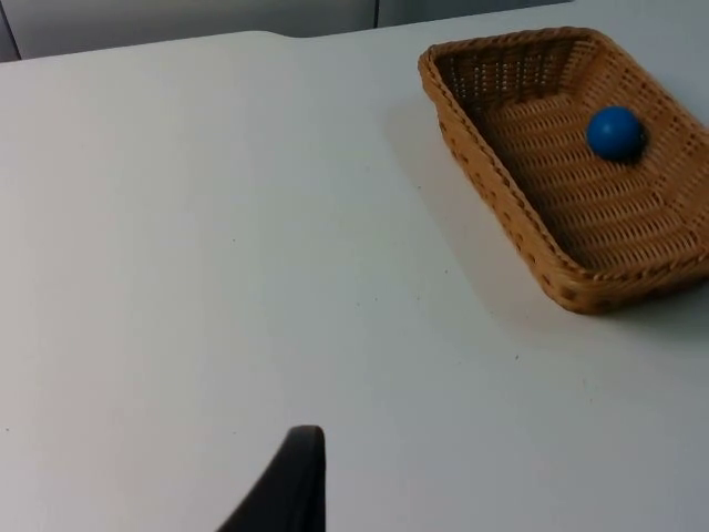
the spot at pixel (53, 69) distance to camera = 70 centimetres.
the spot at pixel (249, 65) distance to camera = 72 centimetres.
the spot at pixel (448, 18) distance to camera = 85 centimetres.
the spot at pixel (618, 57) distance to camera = 64 centimetres.
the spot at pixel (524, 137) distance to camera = 64 centimetres.
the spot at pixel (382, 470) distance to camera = 42 centimetres.
